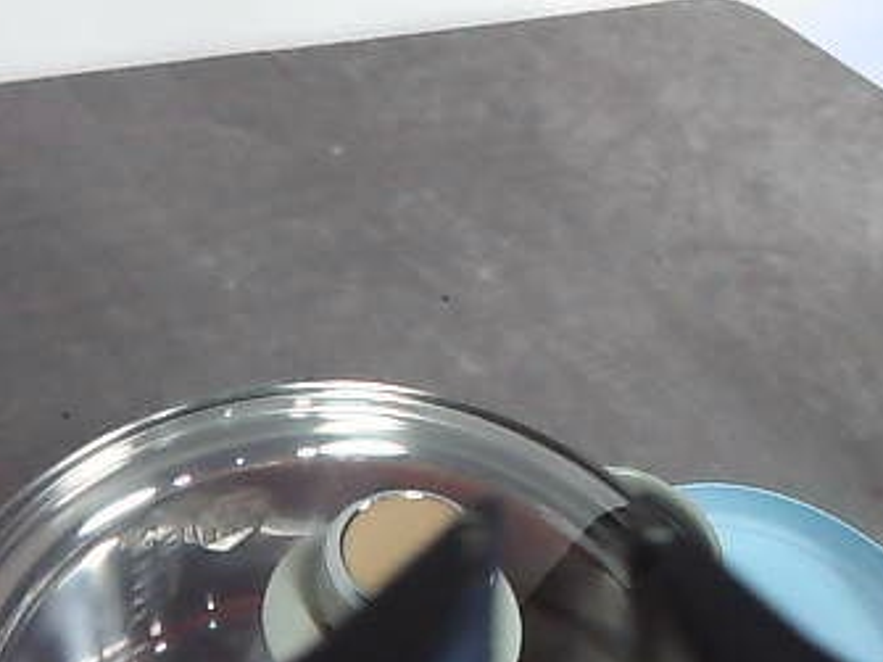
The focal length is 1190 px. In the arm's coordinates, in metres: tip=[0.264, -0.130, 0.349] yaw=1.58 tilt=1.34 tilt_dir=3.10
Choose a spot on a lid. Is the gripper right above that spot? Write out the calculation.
Lid: at (177, 571)
Where the gripper would land: below the image
Offset right in the image ≈ -0.081 m
Offset up in the image ≈ 0.189 m
Image right, in the arm's axes = (cos(yaw), sin(yaw)) = (cos(1.58), sin(1.58)) = (-0.009, 1.000)
Image up, in the arm's axes = (-sin(yaw), cos(yaw)) = (-1.000, -0.009)
Move = offset right * image right + offset up * image up = -0.081 * (-0.009, 1.000) + 0.189 * (-1.000, -0.009) = (-0.188, -0.083) m
Target = tip + move = (0.264, -0.130) + (-0.188, -0.083) = (0.076, -0.213) m
Distance to move = sqrt((-0.188)^2 + (-0.083)^2) = 0.206 m
Lined up (within 0.02 m)? 0.206 >= 0.02, so no
